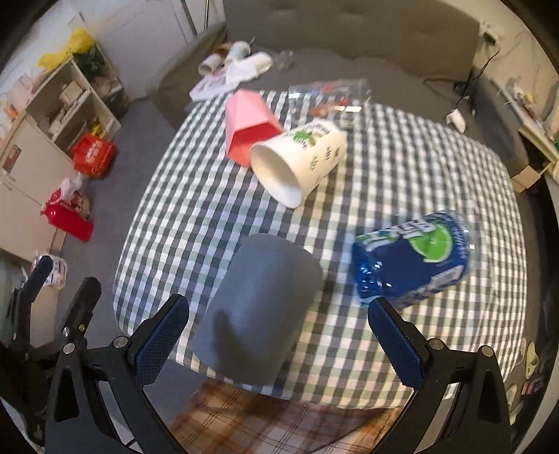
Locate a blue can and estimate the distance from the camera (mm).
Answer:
[416,258], 131 mm

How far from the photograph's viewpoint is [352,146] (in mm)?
243

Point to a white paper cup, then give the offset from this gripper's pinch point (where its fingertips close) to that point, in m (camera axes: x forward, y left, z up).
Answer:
(300, 160), offset (0.041, -0.016, 0.098)

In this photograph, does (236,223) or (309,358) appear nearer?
(309,358)

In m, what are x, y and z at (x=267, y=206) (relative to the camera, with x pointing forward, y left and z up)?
(0.227, 0.013, 0.030)

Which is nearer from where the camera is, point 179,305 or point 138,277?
point 179,305

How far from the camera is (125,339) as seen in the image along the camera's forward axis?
0.200 feet

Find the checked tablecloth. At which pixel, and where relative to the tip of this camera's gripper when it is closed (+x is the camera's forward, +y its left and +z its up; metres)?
(402, 167), offset (0.100, -0.152, 0.121)

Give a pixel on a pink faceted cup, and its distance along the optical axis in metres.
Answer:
[248, 122], 0.195 metres

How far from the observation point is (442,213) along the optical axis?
15.0cm

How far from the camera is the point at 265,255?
0.144 metres

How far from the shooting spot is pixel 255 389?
0.165 meters

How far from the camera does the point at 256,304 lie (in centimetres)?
13.0

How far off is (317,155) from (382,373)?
0.213 metres

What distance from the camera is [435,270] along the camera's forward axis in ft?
0.414

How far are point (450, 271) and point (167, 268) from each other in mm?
269

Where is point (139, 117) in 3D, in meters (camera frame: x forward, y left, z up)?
(1.183, 1.054, 0.882)

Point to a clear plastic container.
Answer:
(332, 94)

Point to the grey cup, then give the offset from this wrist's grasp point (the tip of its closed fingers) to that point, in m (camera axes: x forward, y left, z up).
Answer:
(259, 311), offset (-0.001, 0.014, -0.011)

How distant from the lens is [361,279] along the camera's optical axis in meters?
0.177

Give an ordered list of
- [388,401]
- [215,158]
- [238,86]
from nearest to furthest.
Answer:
[388,401] → [215,158] → [238,86]

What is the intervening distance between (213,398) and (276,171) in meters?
0.323

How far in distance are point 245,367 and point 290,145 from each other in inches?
6.77
